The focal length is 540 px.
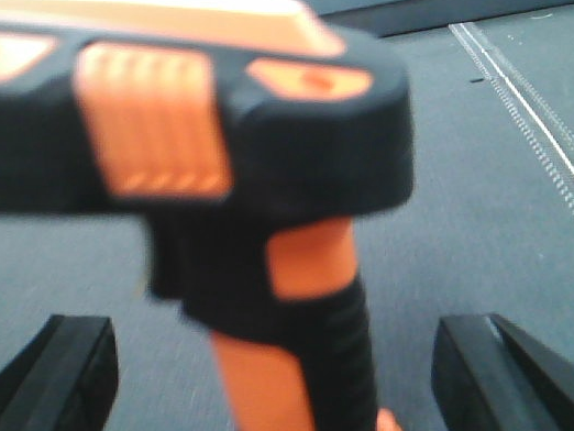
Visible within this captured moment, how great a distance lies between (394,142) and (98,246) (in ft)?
1.042

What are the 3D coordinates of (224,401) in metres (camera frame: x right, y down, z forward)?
(-0.028, 0.082, 0.242)

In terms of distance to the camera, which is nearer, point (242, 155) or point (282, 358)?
point (242, 155)

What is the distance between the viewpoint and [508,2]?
65.6 cm

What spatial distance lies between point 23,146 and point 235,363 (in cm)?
6.5

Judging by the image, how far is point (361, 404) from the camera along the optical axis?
0.130 metres

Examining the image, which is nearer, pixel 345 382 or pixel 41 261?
pixel 345 382

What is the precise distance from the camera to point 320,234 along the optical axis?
108 millimetres

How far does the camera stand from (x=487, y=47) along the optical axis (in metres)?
0.574

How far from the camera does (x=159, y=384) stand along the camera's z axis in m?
0.257

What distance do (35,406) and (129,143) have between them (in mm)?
45

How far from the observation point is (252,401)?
4.99 inches

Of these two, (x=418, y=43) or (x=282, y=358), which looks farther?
(x=418, y=43)

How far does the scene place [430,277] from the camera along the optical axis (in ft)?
0.942

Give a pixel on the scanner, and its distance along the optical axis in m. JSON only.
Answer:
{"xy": [170, 144], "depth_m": 0.092}

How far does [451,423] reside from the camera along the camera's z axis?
107 mm

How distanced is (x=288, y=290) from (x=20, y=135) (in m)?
0.057

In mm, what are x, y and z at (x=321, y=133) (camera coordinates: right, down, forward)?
(6, -14, 93)
